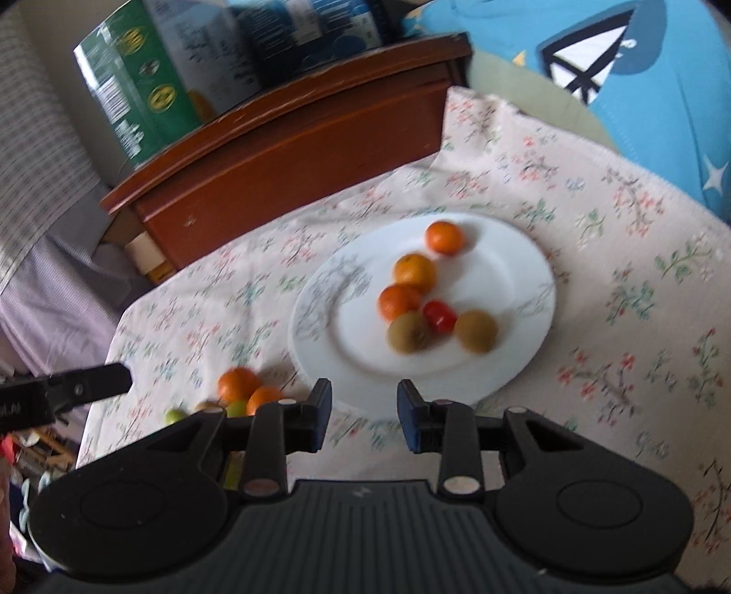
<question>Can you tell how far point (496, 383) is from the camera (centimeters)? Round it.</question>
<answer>18</answer>
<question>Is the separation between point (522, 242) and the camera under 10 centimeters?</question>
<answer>nope</answer>
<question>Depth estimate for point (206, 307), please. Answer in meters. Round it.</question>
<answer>0.37</answer>
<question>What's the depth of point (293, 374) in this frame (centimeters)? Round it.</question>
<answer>26</answer>
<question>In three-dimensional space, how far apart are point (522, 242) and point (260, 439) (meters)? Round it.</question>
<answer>0.25</answer>
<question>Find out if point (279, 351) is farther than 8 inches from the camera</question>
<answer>yep</answer>
